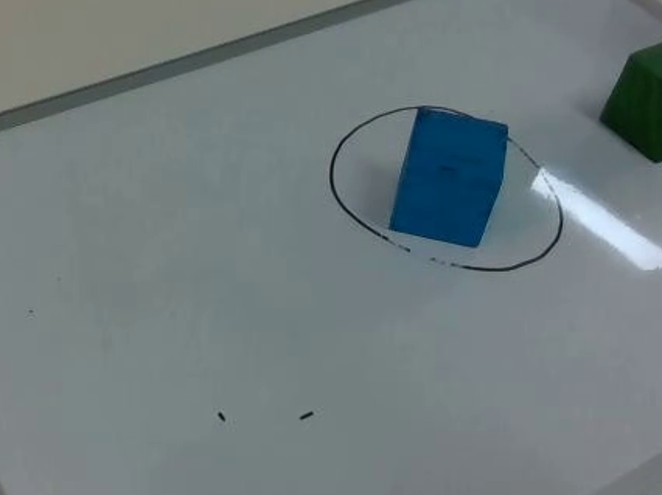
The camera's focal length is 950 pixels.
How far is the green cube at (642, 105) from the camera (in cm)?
55.9
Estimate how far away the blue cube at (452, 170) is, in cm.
50.5
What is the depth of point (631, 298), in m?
0.51
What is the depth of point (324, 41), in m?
0.66
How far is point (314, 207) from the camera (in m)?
0.55
